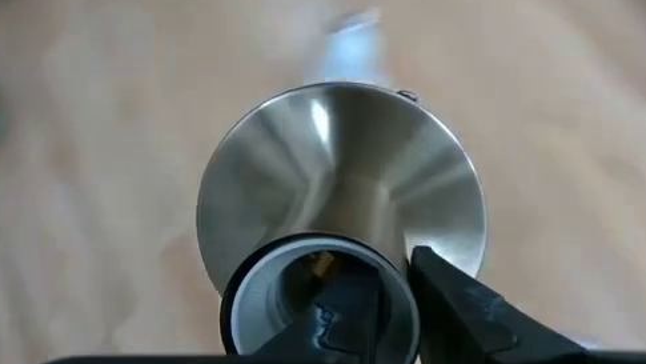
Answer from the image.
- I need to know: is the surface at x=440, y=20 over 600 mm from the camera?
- No
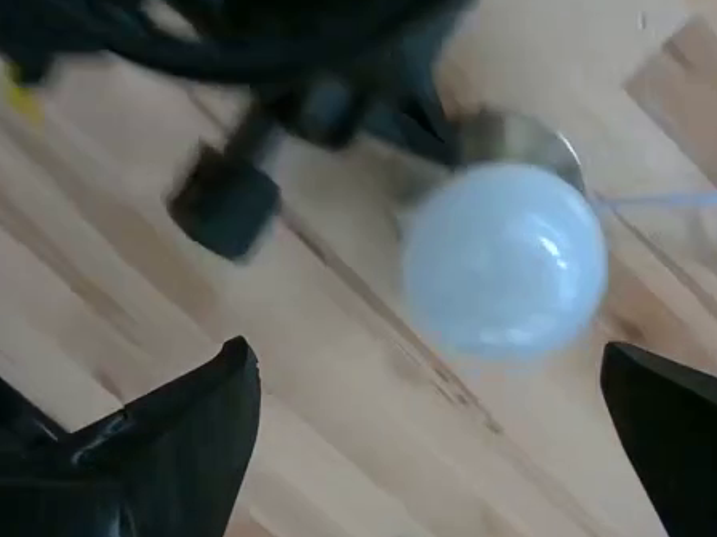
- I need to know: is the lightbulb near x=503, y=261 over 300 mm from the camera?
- No
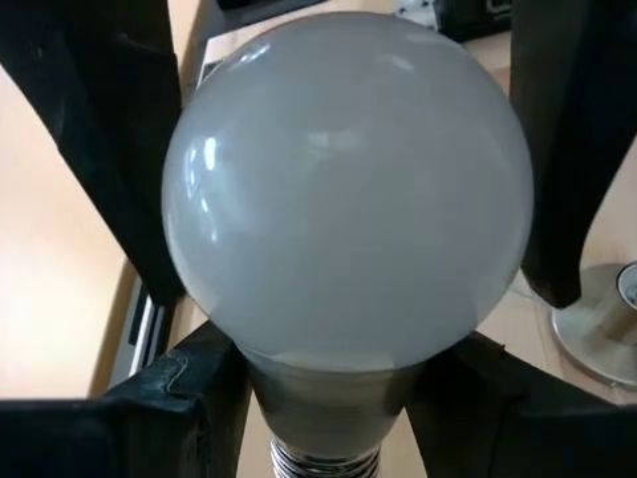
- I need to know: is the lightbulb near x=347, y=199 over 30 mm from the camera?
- Yes
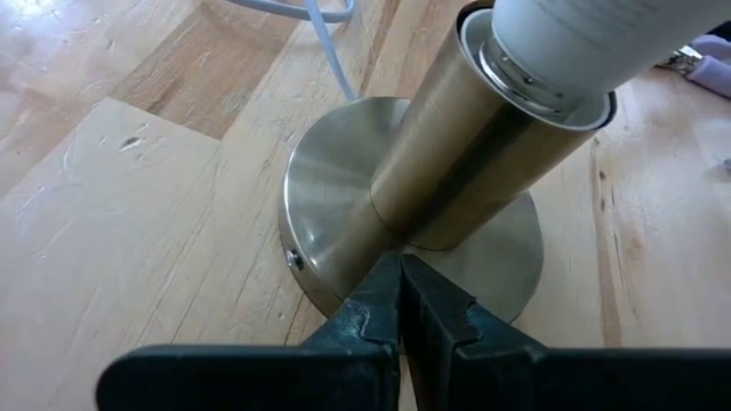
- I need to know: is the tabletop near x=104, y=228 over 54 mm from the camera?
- Yes
